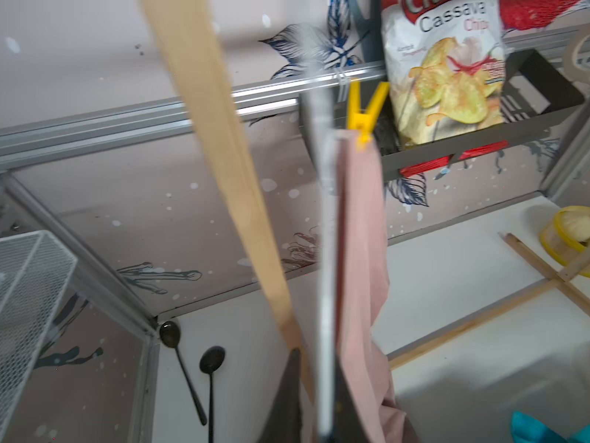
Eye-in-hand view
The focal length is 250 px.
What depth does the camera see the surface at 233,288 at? The camera is 25.6in from the surface at 233,288.
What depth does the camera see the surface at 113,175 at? The camera is 15.6in from the surface at 113,175.
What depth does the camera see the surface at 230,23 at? The camera is 12.4in from the surface at 230,23.
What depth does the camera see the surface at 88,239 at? The camera is 17.9in from the surface at 88,239.
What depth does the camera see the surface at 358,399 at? The camera is 4.9in from the surface at 358,399.
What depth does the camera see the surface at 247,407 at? The camera is 18.1in from the surface at 247,407.
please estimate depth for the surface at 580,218 I'd say 22.3in.
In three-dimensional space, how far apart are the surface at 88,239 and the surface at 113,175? ~5.3in
